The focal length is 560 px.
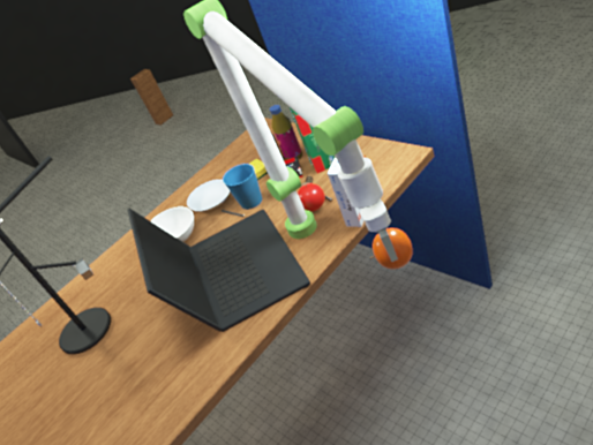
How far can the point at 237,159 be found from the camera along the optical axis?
1.724 m

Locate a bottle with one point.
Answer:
(285, 134)

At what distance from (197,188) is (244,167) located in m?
0.191

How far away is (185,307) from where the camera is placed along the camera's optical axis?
3.748 feet

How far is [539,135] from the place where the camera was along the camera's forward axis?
96.22 inches

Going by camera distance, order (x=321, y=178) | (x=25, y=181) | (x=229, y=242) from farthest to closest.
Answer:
(x=321, y=178) → (x=229, y=242) → (x=25, y=181)

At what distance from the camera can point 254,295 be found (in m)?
1.242

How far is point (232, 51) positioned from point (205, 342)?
60.3 cm

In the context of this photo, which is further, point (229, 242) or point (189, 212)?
point (189, 212)

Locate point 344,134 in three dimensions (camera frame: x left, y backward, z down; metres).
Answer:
(-0.074, -0.873, -0.137)

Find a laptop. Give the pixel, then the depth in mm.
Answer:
(219, 270), 1343 mm

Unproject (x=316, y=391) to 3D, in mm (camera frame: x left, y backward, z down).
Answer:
(-65, -1854, 551)

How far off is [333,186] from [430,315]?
0.870 metres

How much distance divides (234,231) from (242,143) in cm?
44.3

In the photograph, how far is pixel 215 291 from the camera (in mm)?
1294

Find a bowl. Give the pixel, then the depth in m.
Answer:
(208, 196), 1.615 m

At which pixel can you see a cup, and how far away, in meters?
(245, 189), 1.457 meters

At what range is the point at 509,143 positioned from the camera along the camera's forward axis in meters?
2.468

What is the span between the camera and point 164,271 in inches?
47.23

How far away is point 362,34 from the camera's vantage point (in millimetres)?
1526
